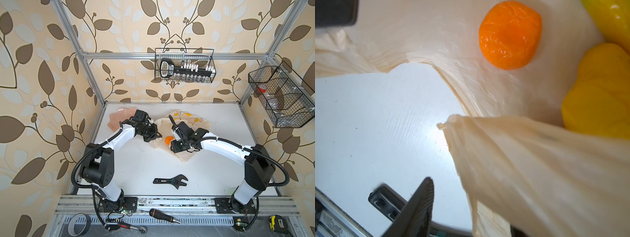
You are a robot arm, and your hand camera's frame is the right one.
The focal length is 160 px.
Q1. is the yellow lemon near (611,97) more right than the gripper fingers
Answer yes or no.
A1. yes

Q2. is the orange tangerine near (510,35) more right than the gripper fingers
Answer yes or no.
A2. yes

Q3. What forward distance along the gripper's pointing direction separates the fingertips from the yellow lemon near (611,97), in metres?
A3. 0.038 m or so.

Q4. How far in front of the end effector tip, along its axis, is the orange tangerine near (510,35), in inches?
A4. The orange tangerine near (510,35): 3.5 in.

